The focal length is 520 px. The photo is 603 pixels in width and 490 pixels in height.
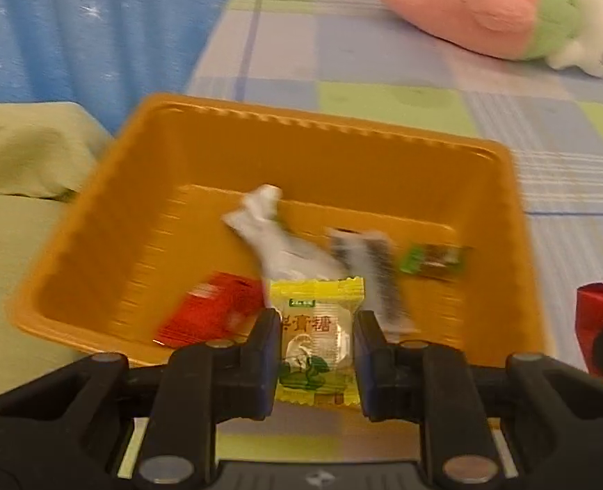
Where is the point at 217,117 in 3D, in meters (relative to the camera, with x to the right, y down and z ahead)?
(-0.061, -0.091, 0.360)

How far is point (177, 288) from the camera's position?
0.332 meters

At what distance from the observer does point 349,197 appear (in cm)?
37.9

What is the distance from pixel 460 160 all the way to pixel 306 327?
0.774 ft

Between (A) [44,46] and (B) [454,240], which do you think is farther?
(A) [44,46]

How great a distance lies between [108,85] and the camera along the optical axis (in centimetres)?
84.1

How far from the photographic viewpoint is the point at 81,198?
0.291m

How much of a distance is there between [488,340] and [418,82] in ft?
1.050

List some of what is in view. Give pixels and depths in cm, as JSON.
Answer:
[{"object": "green candy", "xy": [434, 260], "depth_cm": 33.9}, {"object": "orange tray", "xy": [208, 166], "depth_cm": 38.3}, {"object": "yellow candy packet", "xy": [317, 347], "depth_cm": 15.3}, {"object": "white wrapper", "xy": [274, 235], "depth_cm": 32.7}, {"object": "plush toy", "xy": [514, 17], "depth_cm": 46.1}]

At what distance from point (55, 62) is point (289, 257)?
0.770 metres

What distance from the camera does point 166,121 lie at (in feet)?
1.199

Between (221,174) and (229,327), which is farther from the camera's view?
(221,174)

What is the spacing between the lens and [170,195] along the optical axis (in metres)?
0.382

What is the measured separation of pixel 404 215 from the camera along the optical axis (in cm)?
38.0

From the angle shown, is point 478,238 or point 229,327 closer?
point 229,327

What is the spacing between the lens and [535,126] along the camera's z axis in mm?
471

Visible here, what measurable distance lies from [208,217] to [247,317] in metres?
0.100

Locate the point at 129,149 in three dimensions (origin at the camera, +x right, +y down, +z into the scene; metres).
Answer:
(-0.115, -0.062, 0.328)
